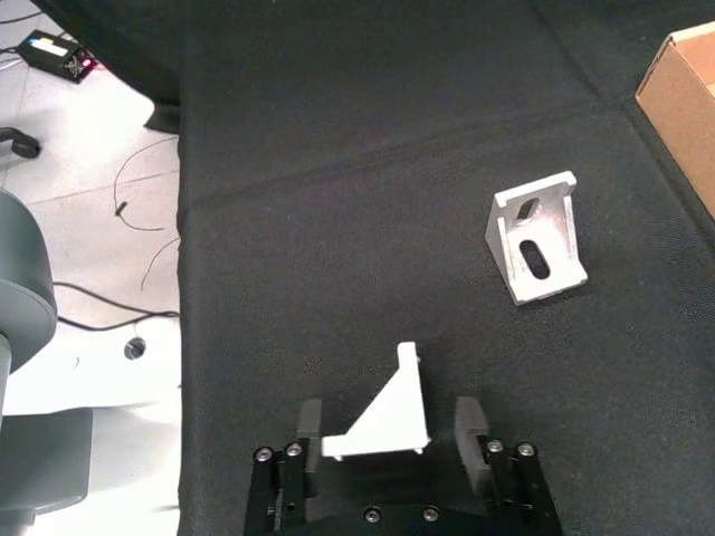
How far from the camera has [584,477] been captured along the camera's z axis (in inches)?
6.96

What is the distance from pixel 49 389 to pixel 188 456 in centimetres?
64.5

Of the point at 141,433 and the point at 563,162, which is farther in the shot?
the point at 141,433

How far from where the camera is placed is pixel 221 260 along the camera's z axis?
24.0 centimetres

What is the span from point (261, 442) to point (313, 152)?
0.531ft

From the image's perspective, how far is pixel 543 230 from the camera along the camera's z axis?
8.28 inches

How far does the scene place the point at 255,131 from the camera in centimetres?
27.4

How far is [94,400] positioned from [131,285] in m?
0.477

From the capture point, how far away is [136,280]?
1.097 m

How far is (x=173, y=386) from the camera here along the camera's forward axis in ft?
2.173

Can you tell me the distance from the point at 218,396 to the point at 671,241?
23.1cm

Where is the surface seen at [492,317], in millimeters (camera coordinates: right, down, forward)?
(64, 23, 208)

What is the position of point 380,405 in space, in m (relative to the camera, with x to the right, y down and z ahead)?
(0.009, 0.052, 0.167)

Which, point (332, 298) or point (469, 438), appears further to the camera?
point (332, 298)

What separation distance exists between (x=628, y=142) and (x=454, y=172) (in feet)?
0.310

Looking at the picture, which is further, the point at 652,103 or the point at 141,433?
the point at 141,433

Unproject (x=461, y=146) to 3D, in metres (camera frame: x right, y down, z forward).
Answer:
(0.060, -0.069, 0.249)

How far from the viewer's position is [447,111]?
0.855ft

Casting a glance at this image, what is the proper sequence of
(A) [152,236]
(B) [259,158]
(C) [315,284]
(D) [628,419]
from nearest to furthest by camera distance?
(D) [628,419], (C) [315,284], (B) [259,158], (A) [152,236]

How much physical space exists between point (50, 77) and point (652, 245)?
6.009ft

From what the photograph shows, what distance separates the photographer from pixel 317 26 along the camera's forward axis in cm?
30.5

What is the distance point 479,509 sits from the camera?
17.7 cm

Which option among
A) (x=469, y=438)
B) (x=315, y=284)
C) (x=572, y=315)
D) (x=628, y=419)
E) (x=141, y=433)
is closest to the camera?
(x=469, y=438)
